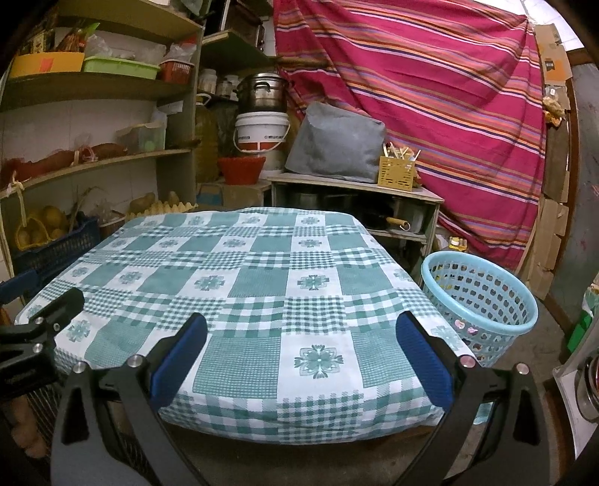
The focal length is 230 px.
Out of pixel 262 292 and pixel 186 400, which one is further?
pixel 262 292

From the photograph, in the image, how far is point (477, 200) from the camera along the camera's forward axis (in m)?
1.065

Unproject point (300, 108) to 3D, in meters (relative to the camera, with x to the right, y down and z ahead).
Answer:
(0.001, -0.835, 1.228)

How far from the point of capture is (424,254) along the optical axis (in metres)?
0.939

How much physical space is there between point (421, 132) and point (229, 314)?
1285mm

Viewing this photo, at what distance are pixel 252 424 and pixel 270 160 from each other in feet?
3.904

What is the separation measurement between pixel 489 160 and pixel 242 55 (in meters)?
1.562

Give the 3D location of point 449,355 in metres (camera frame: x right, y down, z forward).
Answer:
(0.057, 0.042, 0.067)

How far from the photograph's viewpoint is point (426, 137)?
1.032 metres

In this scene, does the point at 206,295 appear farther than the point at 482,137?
No

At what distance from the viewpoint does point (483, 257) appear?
1.200 meters

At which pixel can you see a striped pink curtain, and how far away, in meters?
(430, 93), 0.946 meters

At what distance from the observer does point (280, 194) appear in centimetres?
106.6

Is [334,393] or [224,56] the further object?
[224,56]

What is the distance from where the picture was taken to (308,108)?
1.000 m

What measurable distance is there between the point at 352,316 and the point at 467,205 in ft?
4.211

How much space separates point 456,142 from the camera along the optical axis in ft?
3.251

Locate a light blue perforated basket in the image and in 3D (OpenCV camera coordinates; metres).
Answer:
(483, 303), at (0.409, 0.129, 0.384)

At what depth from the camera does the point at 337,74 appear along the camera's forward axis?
105.6cm

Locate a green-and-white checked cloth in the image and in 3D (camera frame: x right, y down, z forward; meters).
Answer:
(239,291), at (-0.087, 0.066, 0.318)

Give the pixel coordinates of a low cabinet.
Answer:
[355,194]
